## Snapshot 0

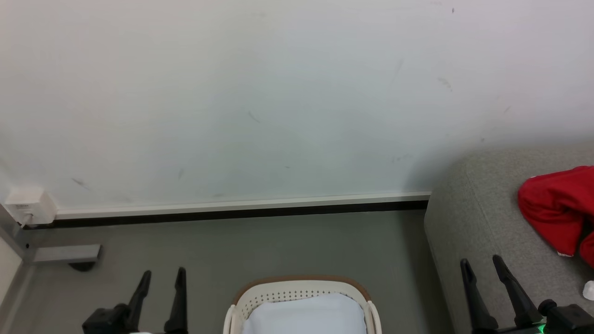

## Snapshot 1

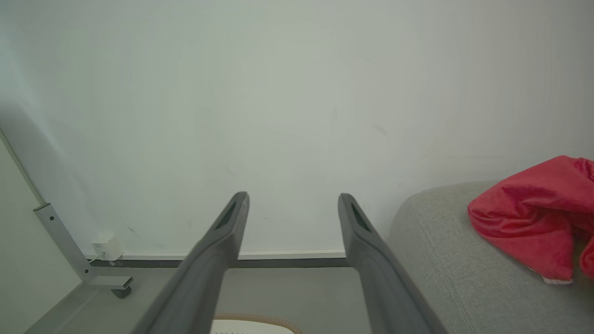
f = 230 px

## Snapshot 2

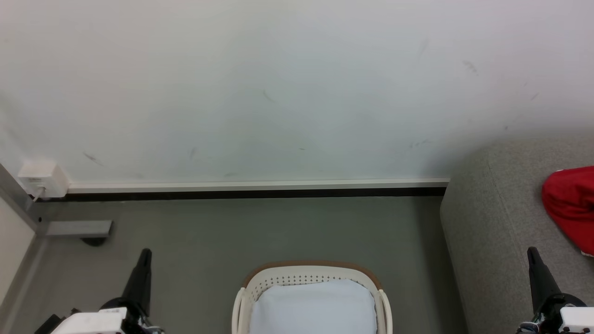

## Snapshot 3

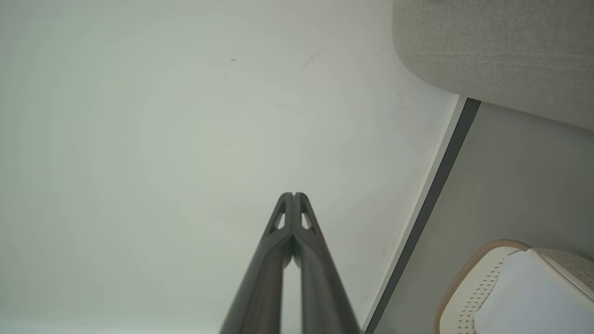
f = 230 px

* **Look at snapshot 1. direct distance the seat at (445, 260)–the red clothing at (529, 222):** 10.5cm
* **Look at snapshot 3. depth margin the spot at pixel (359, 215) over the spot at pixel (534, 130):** 27.7cm
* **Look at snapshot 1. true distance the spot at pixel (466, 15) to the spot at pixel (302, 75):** 35.0cm
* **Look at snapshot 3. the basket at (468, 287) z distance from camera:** 42.4cm
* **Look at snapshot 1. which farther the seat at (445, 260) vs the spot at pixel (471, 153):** the spot at pixel (471, 153)
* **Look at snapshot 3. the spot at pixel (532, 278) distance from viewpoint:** 33.9cm
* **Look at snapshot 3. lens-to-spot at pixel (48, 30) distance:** 41.9cm
